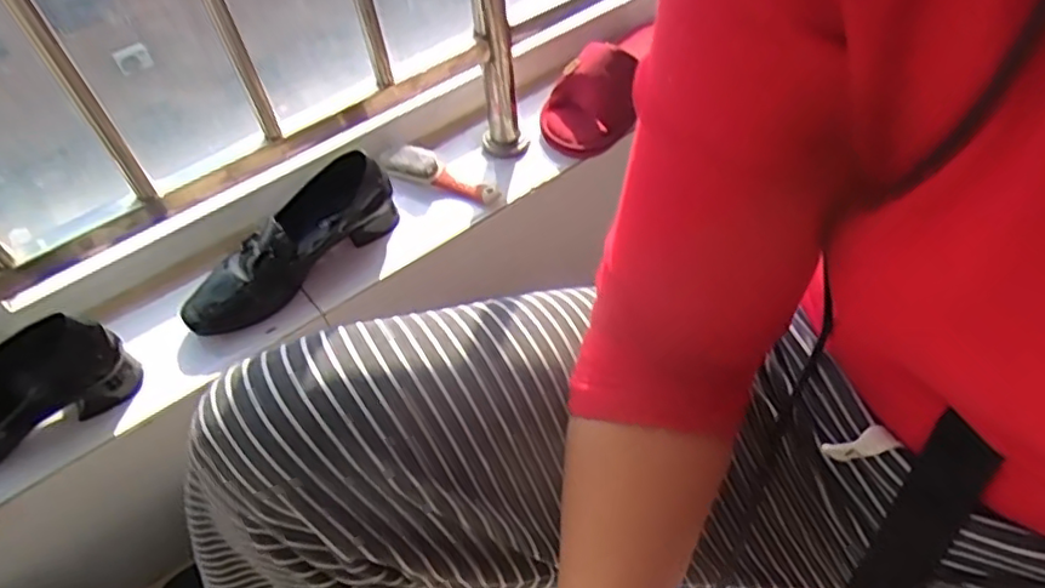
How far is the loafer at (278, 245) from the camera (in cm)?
74.5
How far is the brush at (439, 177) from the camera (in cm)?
81.5
